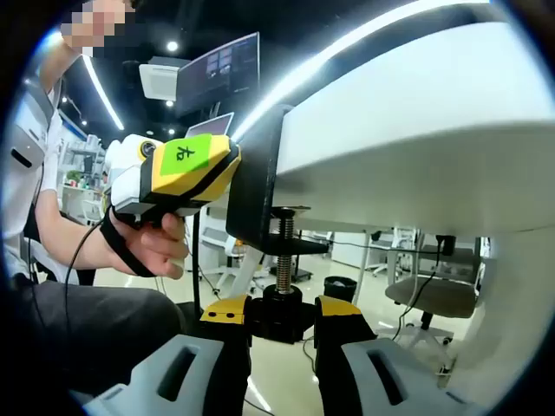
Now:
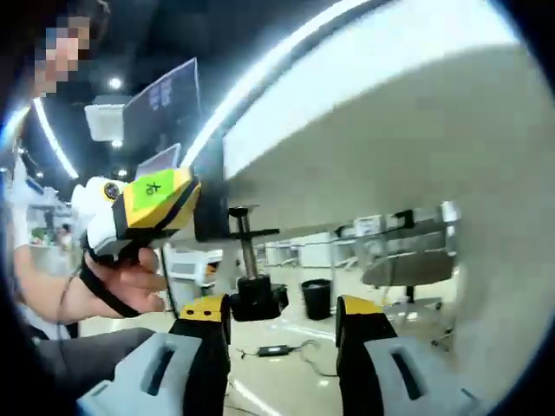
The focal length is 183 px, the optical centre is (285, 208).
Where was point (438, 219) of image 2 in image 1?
[475, 251]
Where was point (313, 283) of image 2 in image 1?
[339, 281]
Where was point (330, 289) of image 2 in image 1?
[354, 292]
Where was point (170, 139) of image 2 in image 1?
[225, 108]
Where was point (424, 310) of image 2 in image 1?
[432, 341]
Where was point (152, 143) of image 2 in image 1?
[205, 108]
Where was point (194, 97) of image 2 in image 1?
[254, 70]
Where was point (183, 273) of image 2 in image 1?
[214, 239]
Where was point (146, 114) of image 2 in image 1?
[202, 80]
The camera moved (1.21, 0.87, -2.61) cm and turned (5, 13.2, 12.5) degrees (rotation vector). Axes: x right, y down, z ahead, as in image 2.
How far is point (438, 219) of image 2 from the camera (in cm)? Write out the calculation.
Match in image 1: (475, 251)
Lens distortion: too large to triangulate
Estimated depth: about 67.1 cm
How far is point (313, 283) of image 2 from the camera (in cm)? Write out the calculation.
Match in image 1: (339, 281)
Lens distortion: too large to triangulate
Estimated depth: about 121.5 cm
